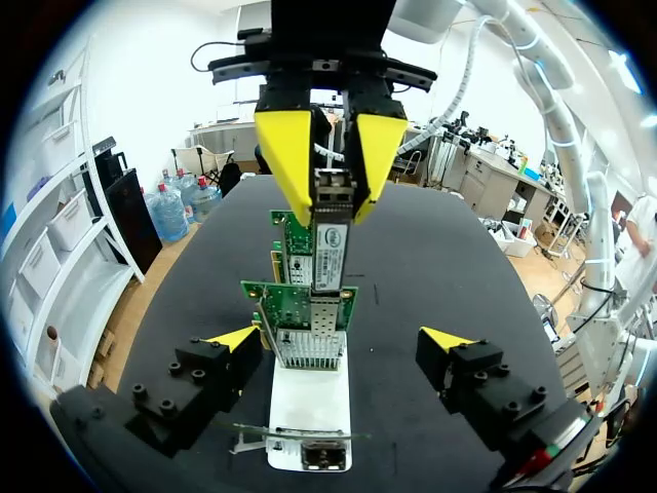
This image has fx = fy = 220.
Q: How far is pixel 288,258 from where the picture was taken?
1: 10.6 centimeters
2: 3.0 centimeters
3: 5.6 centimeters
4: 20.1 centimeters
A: 4: 20.1 centimeters
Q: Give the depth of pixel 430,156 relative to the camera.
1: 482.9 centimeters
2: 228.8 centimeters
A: 2: 228.8 centimeters
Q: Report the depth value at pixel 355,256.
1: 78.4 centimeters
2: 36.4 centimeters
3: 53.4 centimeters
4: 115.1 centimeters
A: 2: 36.4 centimeters
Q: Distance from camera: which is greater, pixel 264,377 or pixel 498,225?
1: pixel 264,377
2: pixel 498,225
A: 2: pixel 498,225
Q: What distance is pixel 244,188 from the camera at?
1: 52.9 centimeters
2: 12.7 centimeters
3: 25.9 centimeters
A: 1: 52.9 centimeters
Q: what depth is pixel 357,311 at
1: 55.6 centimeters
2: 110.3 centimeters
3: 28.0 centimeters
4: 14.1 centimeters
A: 3: 28.0 centimeters
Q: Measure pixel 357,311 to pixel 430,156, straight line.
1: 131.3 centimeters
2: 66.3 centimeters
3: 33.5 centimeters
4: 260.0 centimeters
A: 4: 260.0 centimeters
